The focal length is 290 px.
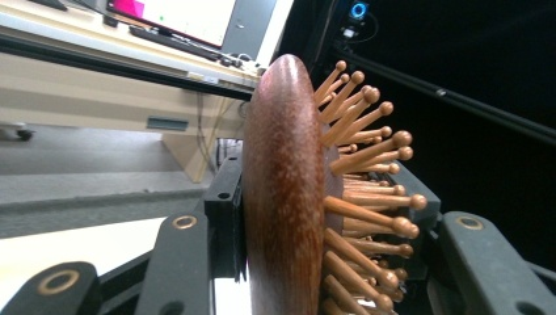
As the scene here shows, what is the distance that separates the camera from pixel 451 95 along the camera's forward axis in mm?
1022

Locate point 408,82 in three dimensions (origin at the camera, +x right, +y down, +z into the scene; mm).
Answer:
(521, -303, 1137)

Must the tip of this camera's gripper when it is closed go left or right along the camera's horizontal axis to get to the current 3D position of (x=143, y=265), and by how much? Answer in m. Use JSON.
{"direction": "left", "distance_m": 0.042}

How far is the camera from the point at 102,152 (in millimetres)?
1658

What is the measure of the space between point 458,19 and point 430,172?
0.588 meters

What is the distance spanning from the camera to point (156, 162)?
1796 mm

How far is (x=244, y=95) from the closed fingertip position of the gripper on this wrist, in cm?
120.4

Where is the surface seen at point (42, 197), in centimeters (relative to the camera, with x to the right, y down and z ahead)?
(-101.6, 17.2, 121.5)

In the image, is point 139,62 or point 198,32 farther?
point 198,32

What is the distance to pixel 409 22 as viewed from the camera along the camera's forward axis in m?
1.187

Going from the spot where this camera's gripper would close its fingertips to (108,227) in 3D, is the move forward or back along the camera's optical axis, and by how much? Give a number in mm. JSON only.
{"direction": "forward", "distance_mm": 334}

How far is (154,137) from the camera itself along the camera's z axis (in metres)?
2.060

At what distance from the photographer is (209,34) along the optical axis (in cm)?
165.9

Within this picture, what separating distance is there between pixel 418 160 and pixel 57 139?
1887 millimetres

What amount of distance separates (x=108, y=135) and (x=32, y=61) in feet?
2.868

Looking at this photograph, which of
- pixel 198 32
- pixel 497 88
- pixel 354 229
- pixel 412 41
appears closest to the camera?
pixel 354 229

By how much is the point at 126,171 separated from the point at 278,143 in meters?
1.757

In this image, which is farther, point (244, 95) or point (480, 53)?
point (244, 95)

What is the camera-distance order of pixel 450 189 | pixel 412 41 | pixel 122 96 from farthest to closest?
1. pixel 122 96
2. pixel 412 41
3. pixel 450 189

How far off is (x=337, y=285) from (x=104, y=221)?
4.650ft

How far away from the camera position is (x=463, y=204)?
1.043m

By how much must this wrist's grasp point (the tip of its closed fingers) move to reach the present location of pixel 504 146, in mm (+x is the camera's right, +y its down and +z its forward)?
(742, -45, 826)

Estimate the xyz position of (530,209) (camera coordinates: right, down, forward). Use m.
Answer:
(0.807, 0.166, 0.905)

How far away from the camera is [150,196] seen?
1495mm

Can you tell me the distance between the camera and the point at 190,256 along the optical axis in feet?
0.199

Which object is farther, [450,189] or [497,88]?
[450,189]

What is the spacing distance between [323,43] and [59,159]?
1458 mm
